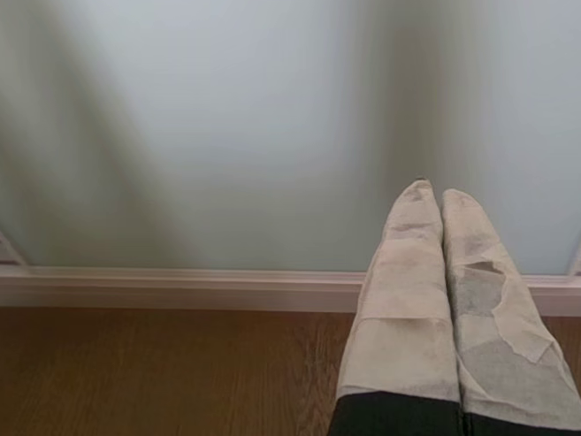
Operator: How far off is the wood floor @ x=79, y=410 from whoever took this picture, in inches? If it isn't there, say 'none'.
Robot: 35.3
